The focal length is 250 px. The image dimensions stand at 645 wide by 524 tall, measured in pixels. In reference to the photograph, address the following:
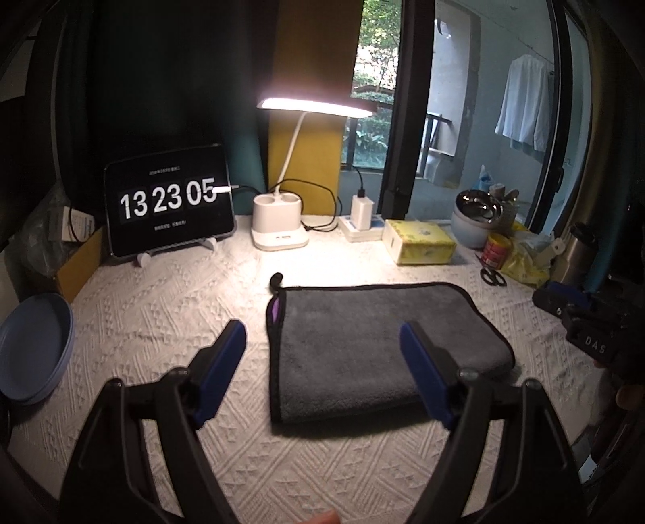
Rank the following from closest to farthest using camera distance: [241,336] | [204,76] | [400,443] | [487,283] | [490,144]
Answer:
[241,336] → [400,443] → [204,76] → [487,283] → [490,144]

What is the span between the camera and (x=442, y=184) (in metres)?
2.108

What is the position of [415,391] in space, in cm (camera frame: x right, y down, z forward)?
(9.3, 12.7, 20.3)

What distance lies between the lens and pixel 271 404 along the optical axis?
0.640 feet

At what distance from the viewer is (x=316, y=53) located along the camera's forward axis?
0.303 m

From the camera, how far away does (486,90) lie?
1496mm

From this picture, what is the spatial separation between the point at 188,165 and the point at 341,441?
48.1 centimetres

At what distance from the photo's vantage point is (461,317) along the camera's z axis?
30.8 centimetres

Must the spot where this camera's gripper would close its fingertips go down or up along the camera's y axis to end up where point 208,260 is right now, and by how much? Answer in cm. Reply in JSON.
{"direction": "up", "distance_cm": 3.4}

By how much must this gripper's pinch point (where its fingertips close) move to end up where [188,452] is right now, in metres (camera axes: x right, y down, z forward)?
(-0.033, 0.013, -0.089)

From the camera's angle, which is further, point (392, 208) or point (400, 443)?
point (392, 208)

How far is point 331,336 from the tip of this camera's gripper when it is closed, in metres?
0.157

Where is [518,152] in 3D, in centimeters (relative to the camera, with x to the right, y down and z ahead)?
(180.8, -97.8, 154.4)

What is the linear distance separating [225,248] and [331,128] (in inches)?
11.33

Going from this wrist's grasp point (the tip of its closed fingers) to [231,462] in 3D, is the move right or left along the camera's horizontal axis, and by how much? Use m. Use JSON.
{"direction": "left", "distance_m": 0.076}

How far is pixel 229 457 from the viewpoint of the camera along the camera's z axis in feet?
0.501

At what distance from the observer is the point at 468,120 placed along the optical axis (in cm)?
172.8

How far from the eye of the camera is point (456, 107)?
1.732 meters

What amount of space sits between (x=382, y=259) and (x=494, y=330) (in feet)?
0.769

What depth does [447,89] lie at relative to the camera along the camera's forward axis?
1742 millimetres

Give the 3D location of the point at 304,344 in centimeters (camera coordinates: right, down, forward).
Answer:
(-1.8, 9.3, 26.2)

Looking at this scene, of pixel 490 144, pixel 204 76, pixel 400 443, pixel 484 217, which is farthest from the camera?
pixel 490 144

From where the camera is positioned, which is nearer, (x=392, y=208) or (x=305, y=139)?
(x=305, y=139)

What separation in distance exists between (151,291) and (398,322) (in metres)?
0.355

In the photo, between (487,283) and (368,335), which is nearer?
(368,335)

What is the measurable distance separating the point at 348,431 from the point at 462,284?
32.7 cm

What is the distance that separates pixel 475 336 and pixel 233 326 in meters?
0.310
